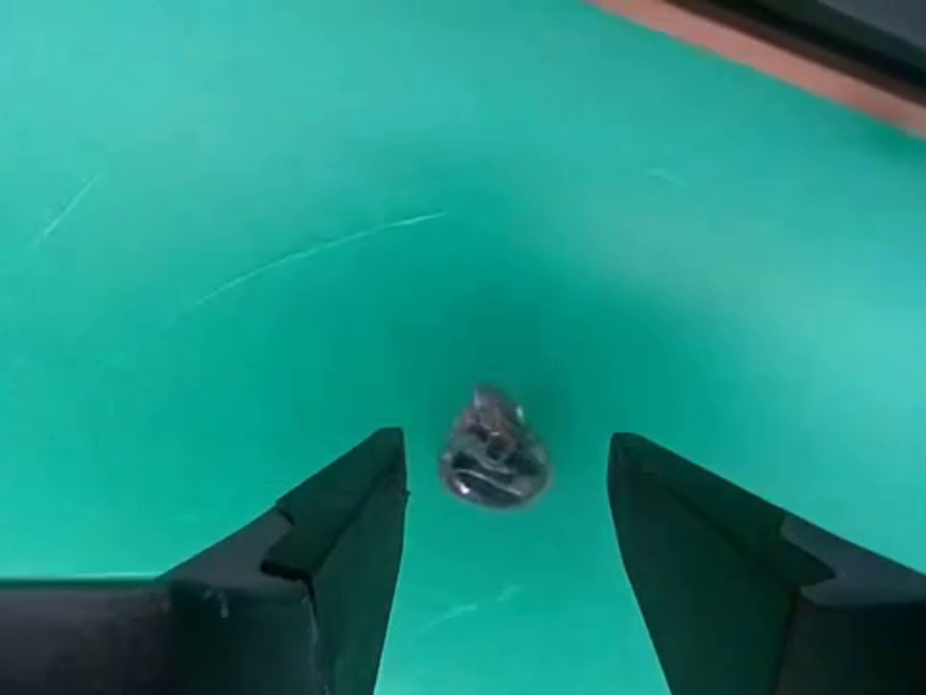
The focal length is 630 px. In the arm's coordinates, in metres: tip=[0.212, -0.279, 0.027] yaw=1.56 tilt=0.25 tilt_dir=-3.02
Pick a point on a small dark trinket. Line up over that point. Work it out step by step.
Small dark trinket: at (494, 458)
Going straight down, the gripper lands at: (507, 433)
Error right in the picture ≈ -0.002 m
Error up in the picture ≈ -0.005 m
Picture right, in the arm's axes = (cos(yaw), sin(yaw)) = (cos(1.56), sin(1.56)) = (0.011, 1.000)
Picture up, in the arm's axes = (-sin(yaw), cos(yaw)) = (-1.000, 0.011)
Move = error right * picture right + error up * picture up = -0.002 * (0.011, 1.000) + (-0.005) * (-1.000, 0.011) = (0.005, -0.002) m
New position = tip + move = (0.212, -0.279) + (0.005, -0.002) = (0.217, -0.281) m
Length of the move = sqrt(0.005^2 + (-0.002)^2) = 0.005 m
Already lined up (within 0.02 m)? 0.005 < 0.02, so yes
